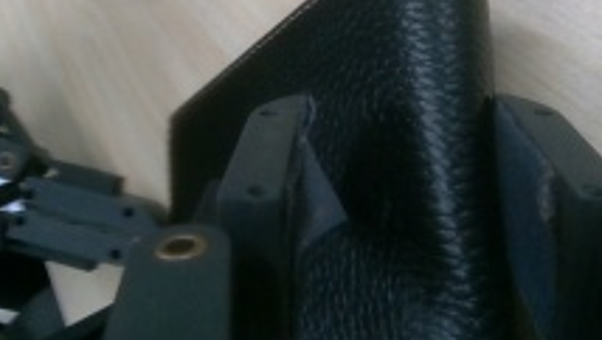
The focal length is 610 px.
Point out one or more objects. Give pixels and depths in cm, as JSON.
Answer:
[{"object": "wallet", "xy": [409, 49], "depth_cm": 9.8}]

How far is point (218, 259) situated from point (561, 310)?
1.56 inches

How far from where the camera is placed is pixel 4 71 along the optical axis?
31.6 cm

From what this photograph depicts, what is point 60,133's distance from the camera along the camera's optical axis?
26.2 centimetres

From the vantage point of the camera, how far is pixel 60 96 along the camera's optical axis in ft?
0.879

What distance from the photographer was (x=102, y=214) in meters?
0.180

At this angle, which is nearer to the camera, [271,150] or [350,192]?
[271,150]

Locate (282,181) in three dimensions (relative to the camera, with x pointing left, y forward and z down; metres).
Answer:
(0.002, 0.076, 0.001)

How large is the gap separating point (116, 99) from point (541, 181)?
0.193 meters

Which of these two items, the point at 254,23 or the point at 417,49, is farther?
the point at 254,23

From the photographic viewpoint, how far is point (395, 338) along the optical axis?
9.3 cm

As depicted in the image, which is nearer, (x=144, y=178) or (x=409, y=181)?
(x=409, y=181)

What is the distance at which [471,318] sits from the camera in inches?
3.35

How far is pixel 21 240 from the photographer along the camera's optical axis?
0.181 m

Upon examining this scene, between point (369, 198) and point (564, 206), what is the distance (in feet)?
0.122

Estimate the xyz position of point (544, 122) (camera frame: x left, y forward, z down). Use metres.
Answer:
(-0.034, 0.083, -0.007)

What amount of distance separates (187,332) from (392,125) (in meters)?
0.053

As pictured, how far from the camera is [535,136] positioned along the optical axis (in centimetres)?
7.9
